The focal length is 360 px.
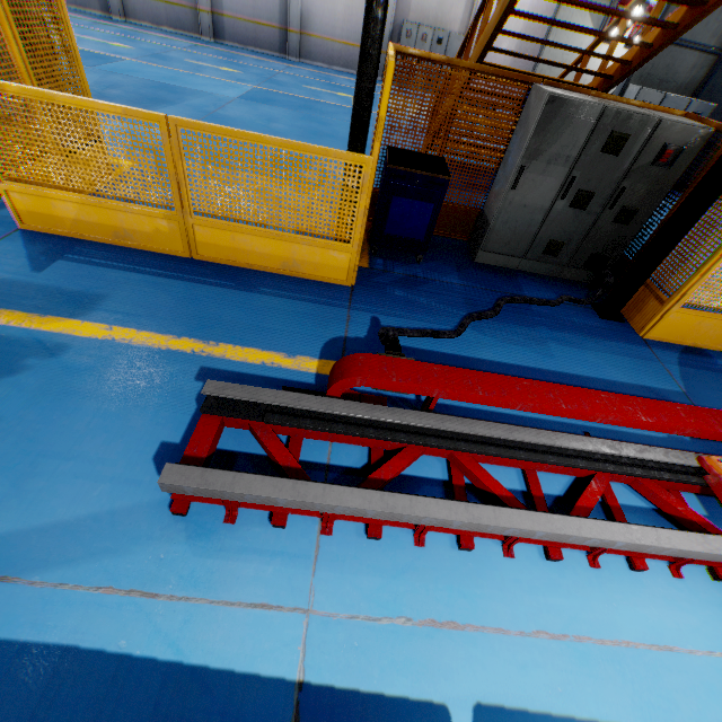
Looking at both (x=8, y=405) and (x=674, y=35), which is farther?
(x=674, y=35)

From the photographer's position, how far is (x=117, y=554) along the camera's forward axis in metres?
2.17

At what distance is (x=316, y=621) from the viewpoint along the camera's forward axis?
2107mm

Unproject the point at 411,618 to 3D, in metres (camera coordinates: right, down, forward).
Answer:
(0.31, 1.57, 2.19)

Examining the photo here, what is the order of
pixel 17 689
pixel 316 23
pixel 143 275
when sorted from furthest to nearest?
pixel 316 23 → pixel 143 275 → pixel 17 689

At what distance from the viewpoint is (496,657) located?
6.99ft

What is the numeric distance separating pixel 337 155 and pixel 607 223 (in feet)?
13.2

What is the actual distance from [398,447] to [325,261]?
2543 mm

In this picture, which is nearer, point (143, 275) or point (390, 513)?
point (390, 513)

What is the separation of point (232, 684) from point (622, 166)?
6364mm

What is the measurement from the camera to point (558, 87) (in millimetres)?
4664

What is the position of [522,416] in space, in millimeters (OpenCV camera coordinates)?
(1577, 544, 3518)

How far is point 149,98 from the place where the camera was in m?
8.88

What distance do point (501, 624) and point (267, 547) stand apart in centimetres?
154

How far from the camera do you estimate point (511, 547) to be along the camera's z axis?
8.47 ft

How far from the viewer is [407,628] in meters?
2.15

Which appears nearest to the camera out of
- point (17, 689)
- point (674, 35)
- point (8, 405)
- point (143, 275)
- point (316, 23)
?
point (17, 689)

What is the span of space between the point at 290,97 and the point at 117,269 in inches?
415

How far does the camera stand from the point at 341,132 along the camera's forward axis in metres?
9.66

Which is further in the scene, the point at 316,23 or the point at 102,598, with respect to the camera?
the point at 316,23

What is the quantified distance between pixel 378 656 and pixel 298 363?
91.1 inches

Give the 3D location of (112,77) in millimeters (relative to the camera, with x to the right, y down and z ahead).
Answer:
(-6670, -7608, 9680)

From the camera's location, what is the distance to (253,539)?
235 cm
